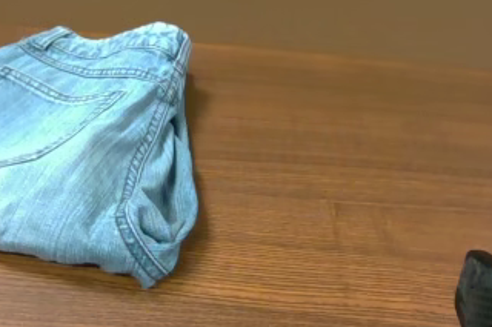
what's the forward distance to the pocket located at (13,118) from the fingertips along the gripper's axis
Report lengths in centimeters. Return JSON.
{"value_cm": 27.7}
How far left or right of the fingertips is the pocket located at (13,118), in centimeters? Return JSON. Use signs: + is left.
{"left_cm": 16.5}
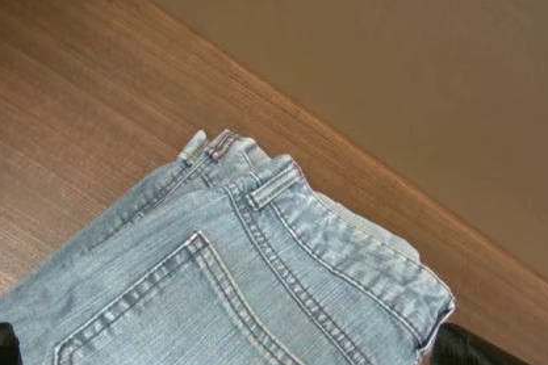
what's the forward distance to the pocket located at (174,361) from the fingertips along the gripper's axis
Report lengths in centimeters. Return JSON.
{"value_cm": 10.6}
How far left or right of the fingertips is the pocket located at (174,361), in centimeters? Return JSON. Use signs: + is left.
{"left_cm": 3.1}
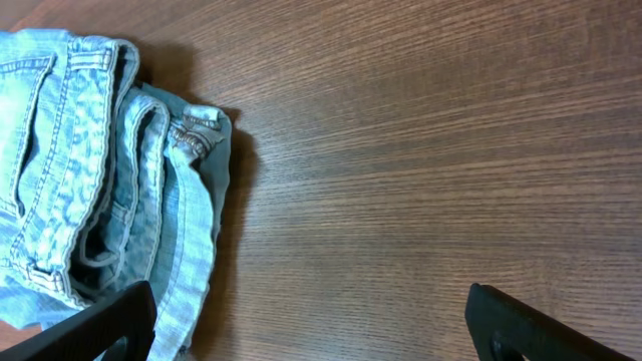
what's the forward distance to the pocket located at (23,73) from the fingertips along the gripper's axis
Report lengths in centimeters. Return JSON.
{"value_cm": 20.3}
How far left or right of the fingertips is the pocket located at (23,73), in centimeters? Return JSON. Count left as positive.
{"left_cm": 24.3}
